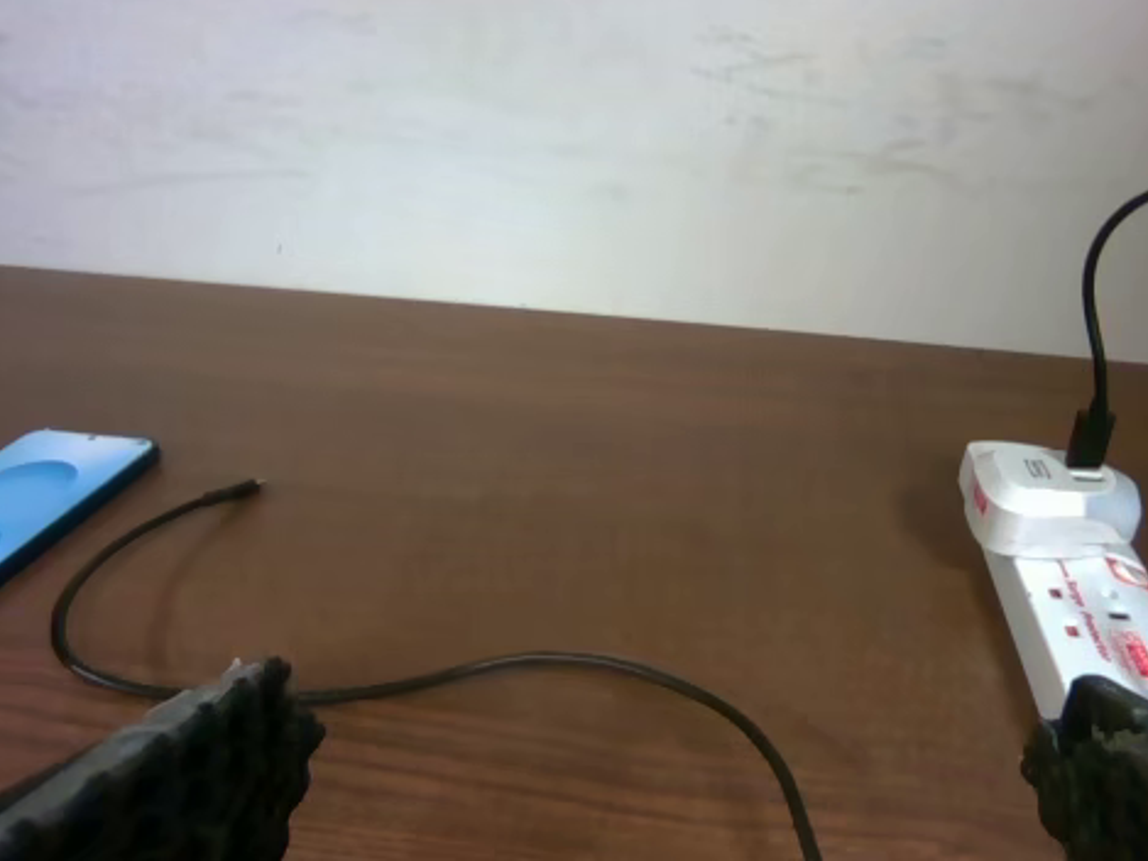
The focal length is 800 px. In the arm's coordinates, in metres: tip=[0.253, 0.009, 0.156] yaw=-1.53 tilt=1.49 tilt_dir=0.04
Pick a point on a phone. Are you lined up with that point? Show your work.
Phone: at (8, 507)
Where the gripper would land, going straight down: below the picture
Error right in the picture: about -0.313 m
Error up in the picture: about 0.232 m
Picture right, in the arm's axes = (cos(yaw), sin(yaw)) = (cos(-1.53), sin(-1.53)) = (0.041, -0.999)
Picture up, in the arm's axes = (-sin(yaw), cos(yaw)) = (0.999, 0.041)
Move = error right * picture right + error up * picture up = -0.313 * (0.041, -0.999) + 0.232 * (0.999, 0.041) = (0.219, 0.322) m
Target = tip + move = (0.253, 0.009) + (0.219, 0.322) = (0.472, 0.331) m
Length of the move = sqrt(0.219^2 + 0.322^2) = 0.389 m
Lined up (within 0.02 m)? 0.389 >= 0.02, so no
